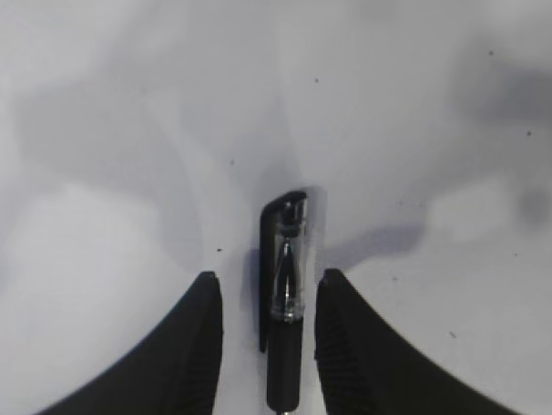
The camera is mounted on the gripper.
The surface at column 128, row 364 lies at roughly 75 mm from the camera.
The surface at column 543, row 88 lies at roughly 125 mm from the camera.
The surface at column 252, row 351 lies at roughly 145 mm from the camera.
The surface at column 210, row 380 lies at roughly 101 mm from the camera.
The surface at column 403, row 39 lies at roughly 120 mm from the camera.
